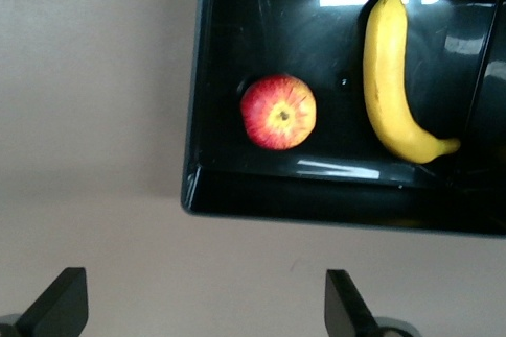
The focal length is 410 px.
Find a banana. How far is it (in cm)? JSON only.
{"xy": [396, 127], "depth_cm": 41.2}
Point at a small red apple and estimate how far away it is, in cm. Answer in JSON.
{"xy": [277, 106], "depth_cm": 37.6}
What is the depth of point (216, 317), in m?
0.511
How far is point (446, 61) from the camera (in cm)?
43.7
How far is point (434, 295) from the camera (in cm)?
51.6
